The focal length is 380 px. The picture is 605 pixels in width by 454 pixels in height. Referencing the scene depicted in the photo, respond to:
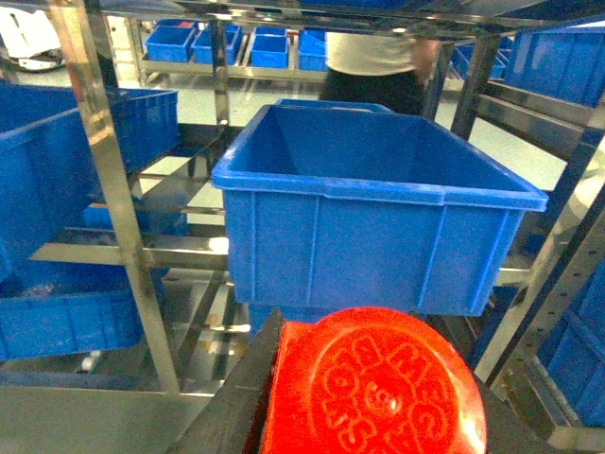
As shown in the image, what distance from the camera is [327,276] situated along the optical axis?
1.430ft

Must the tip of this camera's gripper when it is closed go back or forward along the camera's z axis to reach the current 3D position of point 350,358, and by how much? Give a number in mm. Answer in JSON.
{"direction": "back", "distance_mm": 34}

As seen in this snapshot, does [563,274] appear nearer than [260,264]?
No

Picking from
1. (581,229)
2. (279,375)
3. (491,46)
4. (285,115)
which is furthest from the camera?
(491,46)

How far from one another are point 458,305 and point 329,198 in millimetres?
220

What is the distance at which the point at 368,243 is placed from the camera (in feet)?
1.350

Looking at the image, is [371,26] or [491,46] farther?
[491,46]

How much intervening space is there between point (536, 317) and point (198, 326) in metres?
0.809

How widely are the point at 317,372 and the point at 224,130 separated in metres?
1.205

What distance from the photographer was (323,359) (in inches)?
2.66

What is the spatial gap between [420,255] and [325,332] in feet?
1.212

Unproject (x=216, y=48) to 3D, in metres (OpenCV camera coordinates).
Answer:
(-0.262, -0.528, 1.062)

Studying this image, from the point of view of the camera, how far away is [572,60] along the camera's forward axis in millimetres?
898

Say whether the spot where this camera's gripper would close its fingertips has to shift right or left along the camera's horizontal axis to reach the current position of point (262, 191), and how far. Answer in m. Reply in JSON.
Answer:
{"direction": "left", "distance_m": 0.056}

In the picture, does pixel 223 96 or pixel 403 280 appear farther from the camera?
pixel 223 96

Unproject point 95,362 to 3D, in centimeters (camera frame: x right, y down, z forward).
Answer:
(-51.5, 30.8, 90.6)

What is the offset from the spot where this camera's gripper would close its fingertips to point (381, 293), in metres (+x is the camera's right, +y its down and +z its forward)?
(0.076, 0.046, 0.348)

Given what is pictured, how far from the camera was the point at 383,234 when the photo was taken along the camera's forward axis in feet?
1.329

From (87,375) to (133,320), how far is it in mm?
155

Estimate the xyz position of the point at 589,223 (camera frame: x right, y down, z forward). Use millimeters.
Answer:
(454, -19, 610)

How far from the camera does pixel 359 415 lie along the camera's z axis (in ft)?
0.201

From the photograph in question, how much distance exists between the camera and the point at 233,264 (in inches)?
17.22

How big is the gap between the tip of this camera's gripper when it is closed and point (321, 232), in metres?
0.304

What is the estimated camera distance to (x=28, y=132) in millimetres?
502

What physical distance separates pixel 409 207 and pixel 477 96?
0.851 meters

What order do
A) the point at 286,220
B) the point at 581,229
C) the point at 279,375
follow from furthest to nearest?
the point at 581,229
the point at 286,220
the point at 279,375

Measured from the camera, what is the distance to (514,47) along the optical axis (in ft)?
3.344
